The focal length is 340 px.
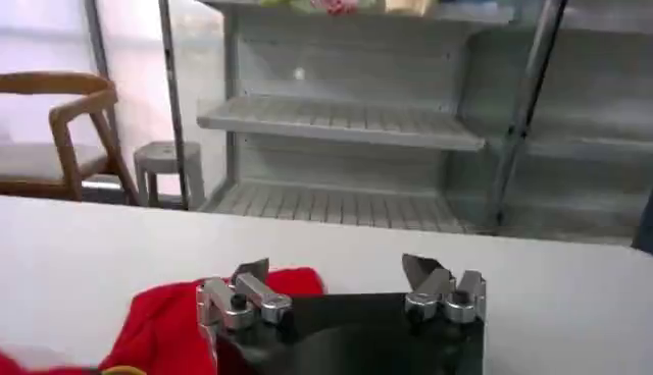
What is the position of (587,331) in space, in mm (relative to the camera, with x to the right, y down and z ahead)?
(208, 112, 271)

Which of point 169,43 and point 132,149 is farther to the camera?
point 132,149

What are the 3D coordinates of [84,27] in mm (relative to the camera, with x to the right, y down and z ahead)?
(-1140, -772, 1545)

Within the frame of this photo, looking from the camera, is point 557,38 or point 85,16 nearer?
point 557,38

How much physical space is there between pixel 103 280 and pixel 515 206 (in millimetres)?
1055

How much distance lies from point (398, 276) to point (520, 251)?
0.520ft

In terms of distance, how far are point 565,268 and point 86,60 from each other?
80.13 inches

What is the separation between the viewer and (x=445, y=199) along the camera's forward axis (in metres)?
1.432

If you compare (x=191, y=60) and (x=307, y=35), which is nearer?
(x=191, y=60)

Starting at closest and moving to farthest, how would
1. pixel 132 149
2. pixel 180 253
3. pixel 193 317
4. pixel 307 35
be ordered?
pixel 193 317 < pixel 180 253 < pixel 307 35 < pixel 132 149

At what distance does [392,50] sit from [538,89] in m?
0.571

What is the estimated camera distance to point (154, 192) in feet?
5.053

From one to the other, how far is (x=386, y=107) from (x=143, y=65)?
3.832 ft

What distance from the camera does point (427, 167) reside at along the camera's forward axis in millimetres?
1420

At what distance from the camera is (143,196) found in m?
1.504

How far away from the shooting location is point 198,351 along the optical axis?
0.229m

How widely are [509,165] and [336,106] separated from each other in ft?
2.137

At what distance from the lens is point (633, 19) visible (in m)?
0.848

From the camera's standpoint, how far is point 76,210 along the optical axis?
38.6 cm

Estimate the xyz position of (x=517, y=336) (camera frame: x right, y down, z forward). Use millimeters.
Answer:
(146, 112, 262)

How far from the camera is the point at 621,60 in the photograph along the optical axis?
91.0cm

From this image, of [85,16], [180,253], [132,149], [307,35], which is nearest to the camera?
[180,253]

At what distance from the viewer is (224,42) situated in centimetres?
126.3
